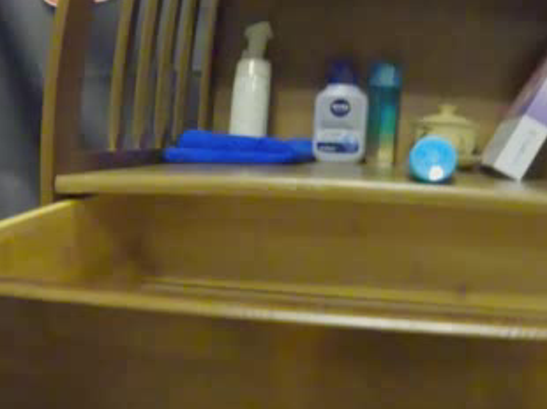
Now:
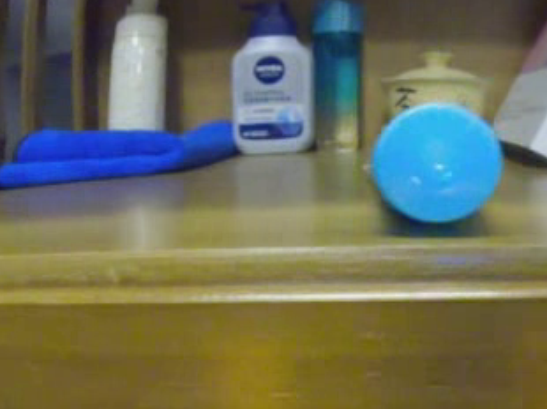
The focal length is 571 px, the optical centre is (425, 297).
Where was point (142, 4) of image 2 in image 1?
[255, 51]
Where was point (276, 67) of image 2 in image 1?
[344, 106]
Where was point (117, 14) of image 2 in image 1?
[236, 55]
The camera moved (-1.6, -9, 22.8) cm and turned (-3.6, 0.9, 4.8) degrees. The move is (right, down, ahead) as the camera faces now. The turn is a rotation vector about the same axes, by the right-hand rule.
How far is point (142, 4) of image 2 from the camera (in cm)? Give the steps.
Same point in image 1: (255, 51)
Lens distortion: too large to triangulate
Depth ≈ 36.8 cm
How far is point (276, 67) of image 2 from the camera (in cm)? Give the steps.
Same point in image 1: (344, 106)
Lens distortion: too large to triangulate
Depth ≈ 38.4 cm
